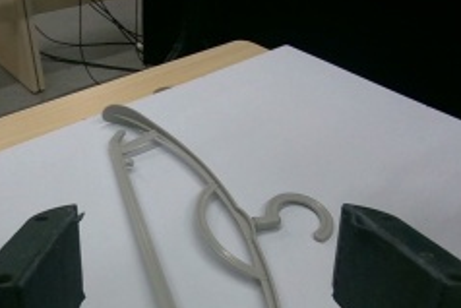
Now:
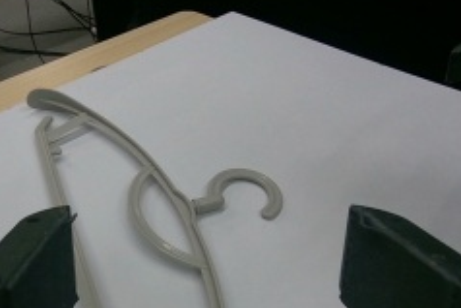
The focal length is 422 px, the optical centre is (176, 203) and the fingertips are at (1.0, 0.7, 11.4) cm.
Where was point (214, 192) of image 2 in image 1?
[271, 212]
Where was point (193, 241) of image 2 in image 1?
[253, 254]
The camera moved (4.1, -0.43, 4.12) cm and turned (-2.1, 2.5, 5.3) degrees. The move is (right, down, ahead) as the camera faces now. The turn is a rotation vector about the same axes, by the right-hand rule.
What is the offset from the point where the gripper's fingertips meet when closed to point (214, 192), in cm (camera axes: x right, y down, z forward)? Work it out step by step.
Match in image 1: (271, 212)
Lens distortion: small
Without the rotation = (271, 212) rotated by (2.1, -2.5, -5.3) degrees = (252, 189)
Disparity in x = 252 - 214 = 38 px
Pixels from centre = 252 - 176 = 76 px
Depth = (focal length · move right - pixels from centre · move ahead) / disparity = (422 · 4.1 - 76 · 4.12) / 38 = (1730.2 - 313.12) / 38 = 1417.08 / 38 = 37.3 cm
Right of the camera = (x - centre x) · depth / focal length = (214 - 176) · 37.3 / 422 = 3.4 cm
Down from the camera = (y - centre y) · depth / focal length = (192 - 203) · 37.3 / 422 = -1.0 cm
From the fingertips = (right, down, depth) - fingertips = (3.4, -1.0, 37.3) - (1.0, 0.7, 11.4) = (2.4, -1.7, 25.9) cm
If I closed now, would that point be between the fingertips? no
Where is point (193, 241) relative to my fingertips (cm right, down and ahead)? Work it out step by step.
Match in image 1: (253, 254)
Lens distortion: small
Without the rotation = (253, 254) rotated by (2.1, -2.5, -5.3) degrees = (238, 232)
Disparity in x = 238 - 193 = 45 px
Pixels from centre = 238 - 176 = 62 px
Depth = (focal length · move right - pixels from centre · move ahead) / disparity = (422 · 4.1 - 62 · 4.12) / 45 = (1730.2 - 255.44) / 45 = 1474.76 / 45 = 32.8 cm
Right of the camera = (x - centre x) · depth / focal length = (193 - 176) · 32.8 / 422 = 1.3 cm
Down from the camera = (y - centre y) · depth / focal length = (241 - 203) · 32.8 / 422 = 3.0 cm
From the fingertips = (right, down, depth) - fingertips = (1.3, 3.0, 32.8) - (1.0, 0.7, 11.4) = (0.3, 2.3, 21.4) cm
If I closed now, would that point be between the fingertips? no
